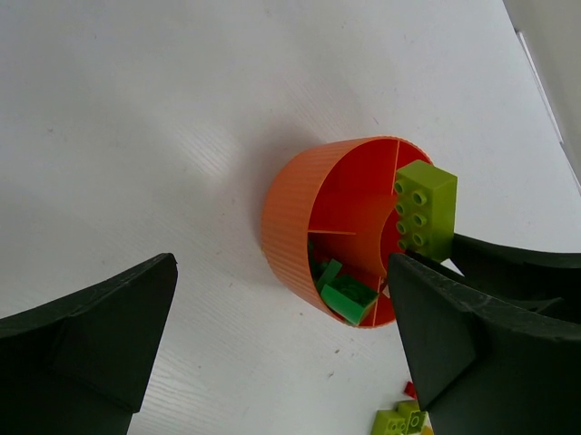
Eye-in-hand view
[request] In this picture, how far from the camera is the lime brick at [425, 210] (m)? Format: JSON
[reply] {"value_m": 0.210}
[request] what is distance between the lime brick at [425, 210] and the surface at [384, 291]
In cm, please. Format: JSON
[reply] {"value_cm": 9.9}
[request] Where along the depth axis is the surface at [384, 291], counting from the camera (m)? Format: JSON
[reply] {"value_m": 0.287}
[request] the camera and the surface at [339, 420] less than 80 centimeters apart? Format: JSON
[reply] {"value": true}
